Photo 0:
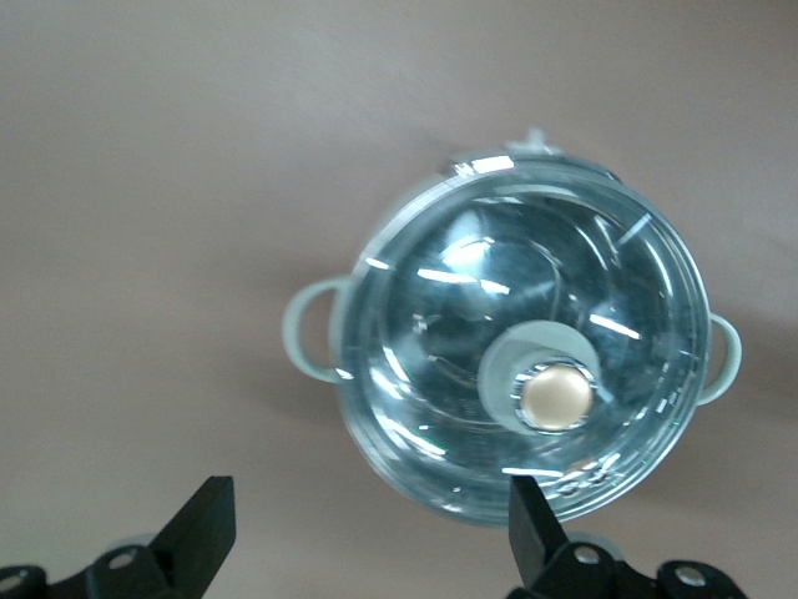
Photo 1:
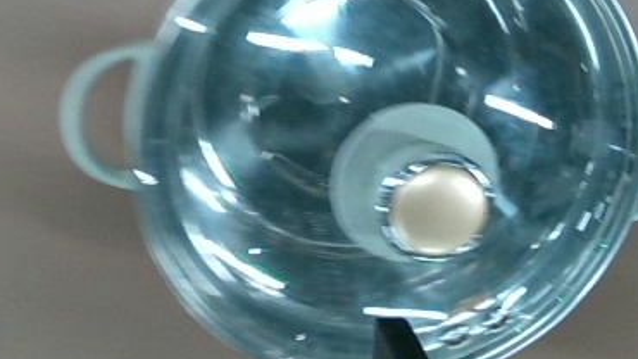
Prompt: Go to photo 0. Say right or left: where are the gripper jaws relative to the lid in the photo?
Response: Left

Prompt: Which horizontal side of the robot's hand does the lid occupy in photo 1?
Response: Right

